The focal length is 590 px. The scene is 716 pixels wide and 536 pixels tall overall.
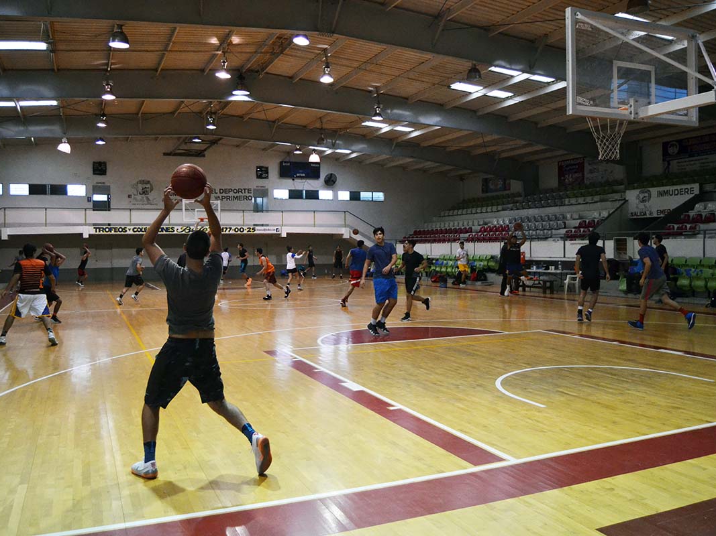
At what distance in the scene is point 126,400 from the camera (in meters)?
5.98

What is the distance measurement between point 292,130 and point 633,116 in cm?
1866

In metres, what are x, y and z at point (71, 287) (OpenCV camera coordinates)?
(-12.26, 0.82, 24.91)

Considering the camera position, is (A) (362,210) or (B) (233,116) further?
(A) (362,210)

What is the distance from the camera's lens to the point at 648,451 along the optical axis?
14.6 feet

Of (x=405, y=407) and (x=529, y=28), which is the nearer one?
(x=405, y=407)

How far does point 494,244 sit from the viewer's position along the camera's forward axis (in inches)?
962

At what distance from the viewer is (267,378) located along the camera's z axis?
23.2 feet

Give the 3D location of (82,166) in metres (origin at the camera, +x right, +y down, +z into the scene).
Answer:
(-13.45, -4.95, 28.38)

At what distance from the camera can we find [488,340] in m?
9.72

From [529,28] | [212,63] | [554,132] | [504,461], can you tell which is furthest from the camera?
[554,132]

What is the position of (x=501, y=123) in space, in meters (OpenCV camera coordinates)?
(5.32, -5.37, 22.00)

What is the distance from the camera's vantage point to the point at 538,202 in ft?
94.0

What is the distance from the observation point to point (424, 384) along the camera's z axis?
21.9ft

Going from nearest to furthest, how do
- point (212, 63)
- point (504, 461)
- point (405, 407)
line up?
point (504, 461)
point (405, 407)
point (212, 63)

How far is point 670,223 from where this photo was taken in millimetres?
22089

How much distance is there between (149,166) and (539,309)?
878 inches

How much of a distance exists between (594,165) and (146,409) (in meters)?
28.4

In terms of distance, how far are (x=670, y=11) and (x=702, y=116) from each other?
5760 mm

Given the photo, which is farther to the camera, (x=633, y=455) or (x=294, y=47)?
(x=294, y=47)

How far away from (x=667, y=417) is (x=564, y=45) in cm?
1225

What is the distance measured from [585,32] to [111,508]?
31.5 feet

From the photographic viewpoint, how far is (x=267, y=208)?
31981 mm
